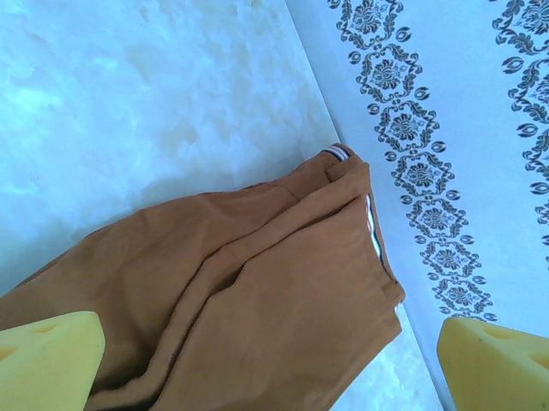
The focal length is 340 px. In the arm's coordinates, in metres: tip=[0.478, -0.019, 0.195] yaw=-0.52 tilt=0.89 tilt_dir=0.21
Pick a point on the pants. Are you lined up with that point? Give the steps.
Pants: pixel (257, 291)
Spot straight below the gripper: (105, 280)
Error right in the image ~ 0.104 m
Error up in the image ~ -0.014 m
Image right, in the arm's axes = (cos(yaw), sin(yaw)) = (cos(-0.52), sin(-0.52)) = (0.868, -0.497)
Image up, in the arm's axes = (-sin(yaw), cos(yaw)) = (0.497, 0.868)
Move = error right * image right + error up * image up = 0.104 * (0.868, -0.497) + (-0.014) * (0.497, 0.868) = (0.083, -0.064) m
Goal = tip + move = (0.478, -0.019) + (0.083, -0.064) = (0.561, -0.083) m
Length of the move = sqrt(0.083**2 + (-0.064)**2) = 0.105 m
Lined up (within 0.02 m)? 0.105 >= 0.02, so no
